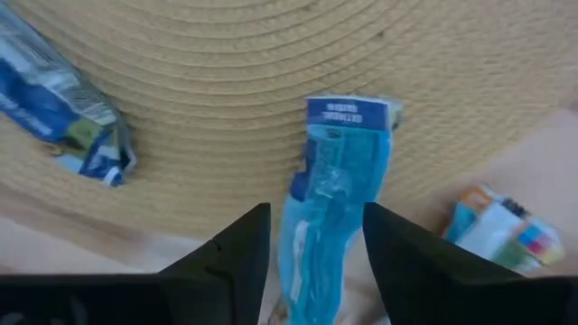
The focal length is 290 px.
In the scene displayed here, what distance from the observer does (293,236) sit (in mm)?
130

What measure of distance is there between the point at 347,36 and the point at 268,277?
0.127 m

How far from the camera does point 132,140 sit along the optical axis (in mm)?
128

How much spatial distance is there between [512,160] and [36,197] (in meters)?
0.228

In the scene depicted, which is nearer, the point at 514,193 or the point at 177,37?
the point at 177,37

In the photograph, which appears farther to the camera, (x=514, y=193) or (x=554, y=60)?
(x=514, y=193)

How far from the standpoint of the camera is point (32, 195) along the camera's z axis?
0.140m

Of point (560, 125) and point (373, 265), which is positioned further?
point (560, 125)

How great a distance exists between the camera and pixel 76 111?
0.340 ft

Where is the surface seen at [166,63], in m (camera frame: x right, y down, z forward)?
(-0.049, -0.040, 0.116)

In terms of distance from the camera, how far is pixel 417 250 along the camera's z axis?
6.9 centimetres

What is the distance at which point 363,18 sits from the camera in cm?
11.1

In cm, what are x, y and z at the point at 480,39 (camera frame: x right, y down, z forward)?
(7.4, -4.9, 11.4)

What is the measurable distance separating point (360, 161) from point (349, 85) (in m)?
0.032

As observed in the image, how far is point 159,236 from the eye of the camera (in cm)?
15.1

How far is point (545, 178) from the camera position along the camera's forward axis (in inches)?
5.51

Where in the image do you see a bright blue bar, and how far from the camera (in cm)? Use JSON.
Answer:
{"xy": [332, 212], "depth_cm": 12.4}

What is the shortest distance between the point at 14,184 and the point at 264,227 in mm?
133
